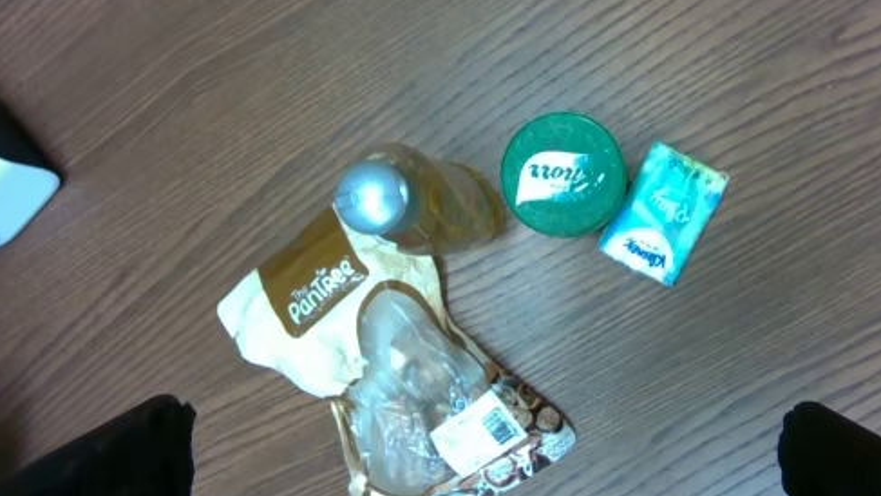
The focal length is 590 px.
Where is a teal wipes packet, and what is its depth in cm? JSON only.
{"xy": [653, 232], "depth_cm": 35.1}
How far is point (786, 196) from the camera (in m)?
0.363
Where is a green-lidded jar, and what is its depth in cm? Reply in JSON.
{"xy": [565, 171], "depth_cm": 29.9}
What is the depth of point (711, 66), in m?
0.372
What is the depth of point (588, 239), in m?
0.385
